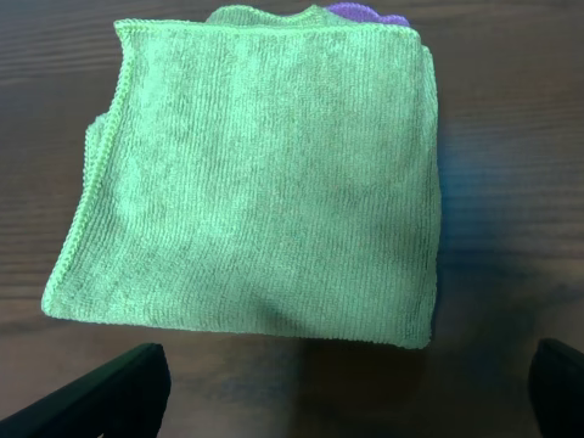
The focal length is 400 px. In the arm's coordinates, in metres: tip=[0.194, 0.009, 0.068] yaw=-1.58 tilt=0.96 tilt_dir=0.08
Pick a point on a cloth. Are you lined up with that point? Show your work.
Cloth: at (258, 218)
Spot straight below the gripper: (362, 392)
Gap right in the image ≈ -0.038 m
Gap up in the image ≈ 0.060 m
Image right, in the arm's axes = (cos(yaw), sin(yaw)) = (cos(-1.58), sin(-1.58)) = (-0.009, -1.000)
Image up, in the arm's axes = (-sin(yaw), cos(yaw)) = (1.000, -0.009)
Move = gap right × image right + gap up × image up = -0.038 × (-0.009, -1.000) + 0.060 × (1.000, -0.009) = (0.060, 0.037) m
New position = tip + move = (0.194, 0.009) + (0.060, 0.037) = (0.254, 0.046) m
Distance to move = √(0.060² + 0.037²) = 0.070 m
Lined up (within 0.02 m)? 0.070 ≥ 0.02, so no
